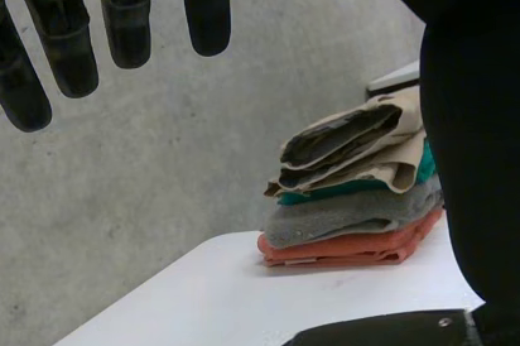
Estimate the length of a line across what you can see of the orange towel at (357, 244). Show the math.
True span ~ 21.7 cm
Endpoints: (266, 258), (427, 234)
Span in the image = sqrt((427 - 266)**2 + (258 - 234)**2) = 163 px
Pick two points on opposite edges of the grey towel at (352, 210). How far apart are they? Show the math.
True span ~ 4.8 cm
Endpoints: (350, 195), (357, 233)
Span in the image = sqrt((357 - 350)**2 + (233 - 195)**2) = 39 px
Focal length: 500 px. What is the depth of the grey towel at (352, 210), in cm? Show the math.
Distance = focal length * true span / span in the image = 500 * 4.8 / 39 = 61.5 cm
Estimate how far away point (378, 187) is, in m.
0.580
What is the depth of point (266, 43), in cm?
124.6
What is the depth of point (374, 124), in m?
0.548
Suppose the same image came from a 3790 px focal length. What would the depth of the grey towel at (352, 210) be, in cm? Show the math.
Distance = focal length * true span / span in the image = 3790 * 4.8 / 39 = 466.5 cm
